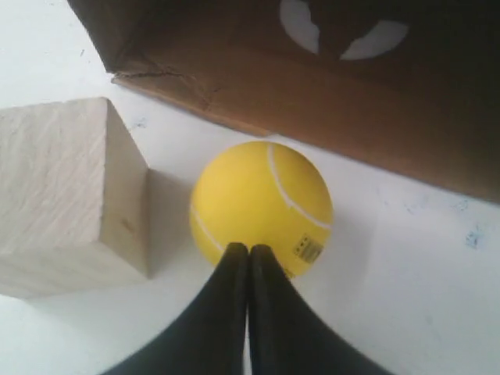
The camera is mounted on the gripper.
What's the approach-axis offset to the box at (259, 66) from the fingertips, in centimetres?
About 15 centimetres along the axis.

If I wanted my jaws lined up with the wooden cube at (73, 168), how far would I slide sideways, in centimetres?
Just about 6 centimetres to the left.

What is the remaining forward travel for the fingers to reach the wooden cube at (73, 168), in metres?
About 0.03 metres along the axis.

